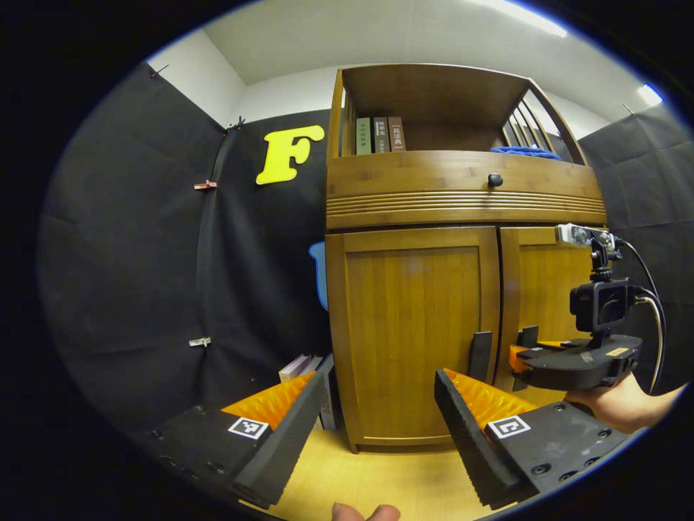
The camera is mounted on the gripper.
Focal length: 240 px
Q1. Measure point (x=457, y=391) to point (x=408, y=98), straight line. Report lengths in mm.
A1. 858 mm

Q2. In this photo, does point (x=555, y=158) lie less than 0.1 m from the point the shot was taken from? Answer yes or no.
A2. no

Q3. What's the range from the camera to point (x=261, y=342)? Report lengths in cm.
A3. 87 cm

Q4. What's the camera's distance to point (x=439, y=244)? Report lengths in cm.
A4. 34 cm

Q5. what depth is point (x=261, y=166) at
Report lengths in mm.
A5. 896 mm

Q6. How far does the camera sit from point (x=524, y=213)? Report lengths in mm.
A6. 295 mm

